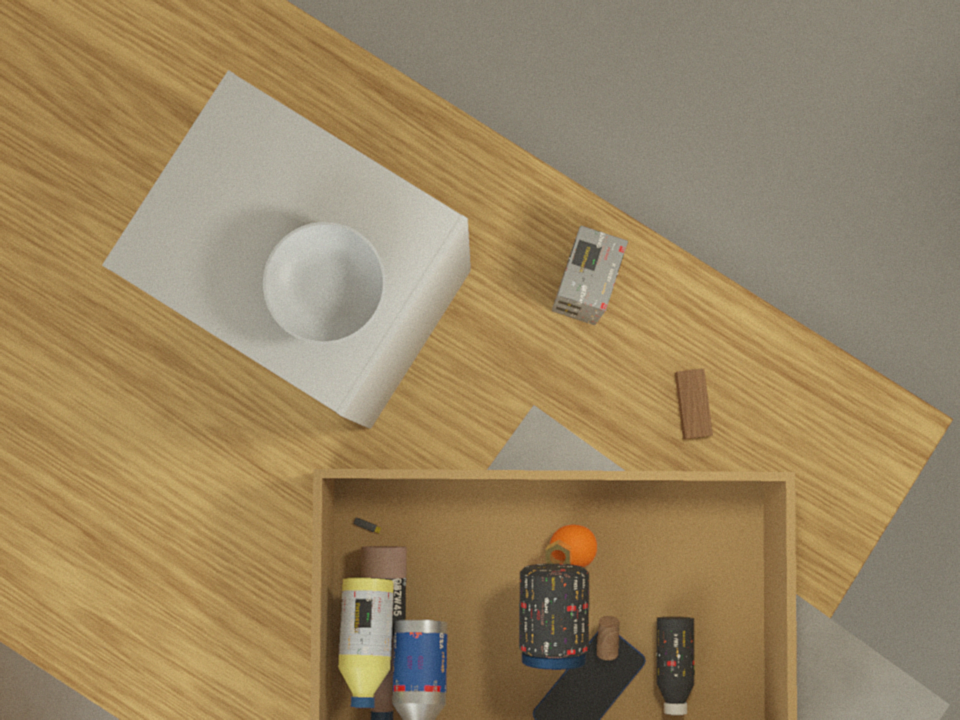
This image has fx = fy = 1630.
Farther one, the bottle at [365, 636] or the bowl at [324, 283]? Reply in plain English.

That's the bottle.

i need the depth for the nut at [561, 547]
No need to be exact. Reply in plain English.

2.1m, roughly.

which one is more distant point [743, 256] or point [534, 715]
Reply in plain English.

Point [743, 256] sits farther back.

